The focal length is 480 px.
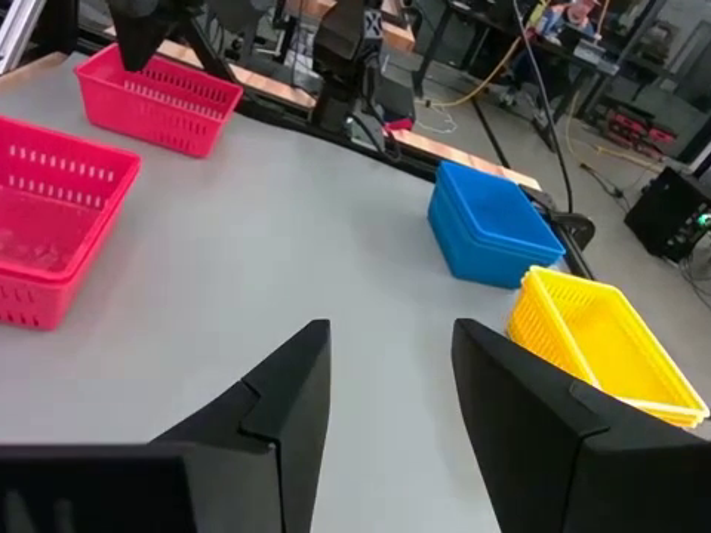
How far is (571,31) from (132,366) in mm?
3945

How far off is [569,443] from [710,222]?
370.6cm

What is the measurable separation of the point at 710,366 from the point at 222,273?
2.651 meters

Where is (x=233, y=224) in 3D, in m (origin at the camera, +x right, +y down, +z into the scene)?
(-0.115, -0.040, 0.458)

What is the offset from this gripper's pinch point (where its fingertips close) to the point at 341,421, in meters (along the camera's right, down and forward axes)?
(-0.021, 0.088, 0.224)

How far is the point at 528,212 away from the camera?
1.905 ft

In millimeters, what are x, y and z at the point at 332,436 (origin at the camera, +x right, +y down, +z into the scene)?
(-15, 112, 321)

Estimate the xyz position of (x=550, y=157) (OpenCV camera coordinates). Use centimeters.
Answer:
(149.0, -83.4, 367.7)

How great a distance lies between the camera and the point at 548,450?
65 mm

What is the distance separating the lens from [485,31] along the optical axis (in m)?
3.653

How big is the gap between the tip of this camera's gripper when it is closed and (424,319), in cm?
34.8

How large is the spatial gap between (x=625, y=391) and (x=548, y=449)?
44.1 cm

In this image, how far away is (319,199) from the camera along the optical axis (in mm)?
551

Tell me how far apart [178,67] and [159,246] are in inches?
10.54

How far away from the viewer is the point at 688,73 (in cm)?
406.9

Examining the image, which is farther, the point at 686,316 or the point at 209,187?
the point at 686,316

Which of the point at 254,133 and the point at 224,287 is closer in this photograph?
the point at 224,287

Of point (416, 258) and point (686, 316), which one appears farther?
point (686, 316)

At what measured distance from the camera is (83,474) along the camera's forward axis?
35 millimetres

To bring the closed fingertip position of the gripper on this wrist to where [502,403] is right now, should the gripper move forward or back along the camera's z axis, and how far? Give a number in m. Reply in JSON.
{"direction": "back", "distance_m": 0.030}

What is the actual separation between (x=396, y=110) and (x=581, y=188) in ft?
11.169

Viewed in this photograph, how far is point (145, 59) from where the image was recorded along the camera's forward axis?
0.425 m

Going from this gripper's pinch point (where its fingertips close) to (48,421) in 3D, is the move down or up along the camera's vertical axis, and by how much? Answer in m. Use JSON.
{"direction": "down", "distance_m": 0.067}

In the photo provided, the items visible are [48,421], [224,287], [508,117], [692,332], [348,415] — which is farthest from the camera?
[508,117]

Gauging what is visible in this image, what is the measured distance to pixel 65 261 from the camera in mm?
345

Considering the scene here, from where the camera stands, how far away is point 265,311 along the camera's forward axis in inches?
15.25

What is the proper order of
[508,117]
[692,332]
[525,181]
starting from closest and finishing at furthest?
[525,181], [692,332], [508,117]
